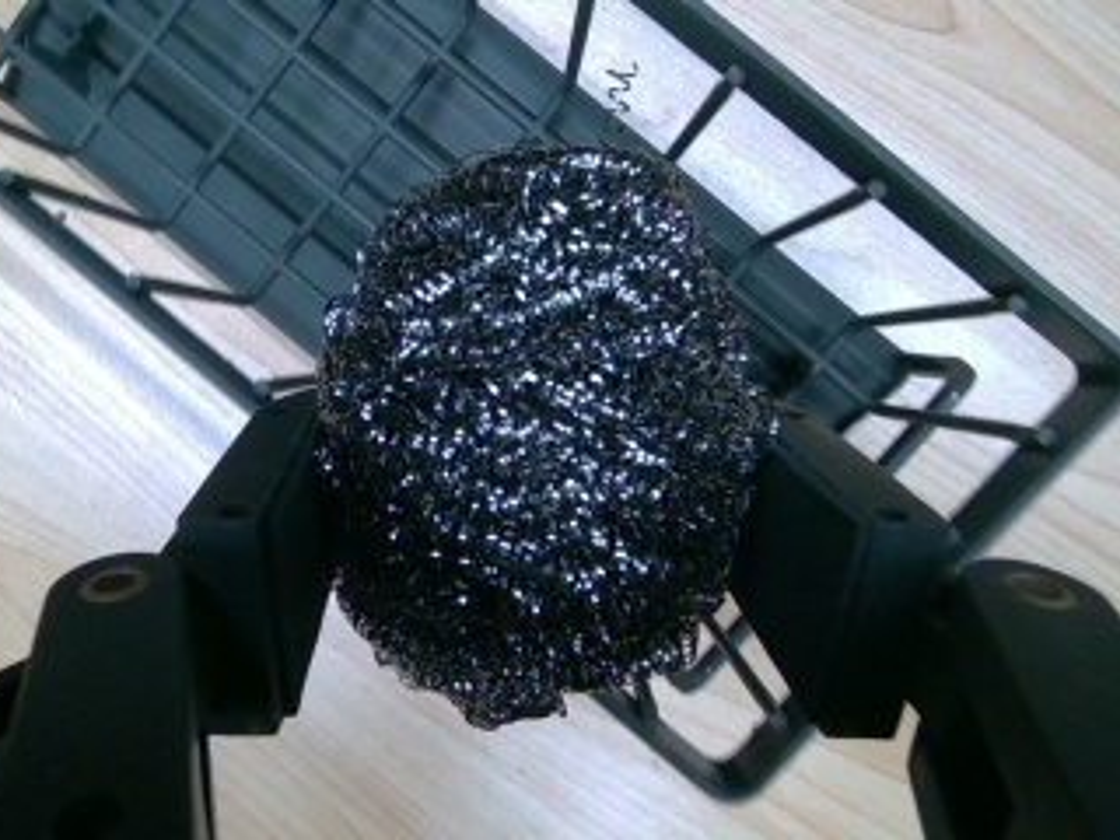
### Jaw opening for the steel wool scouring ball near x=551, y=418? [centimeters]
4 centimeters

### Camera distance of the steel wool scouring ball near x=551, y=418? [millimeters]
70 millimeters

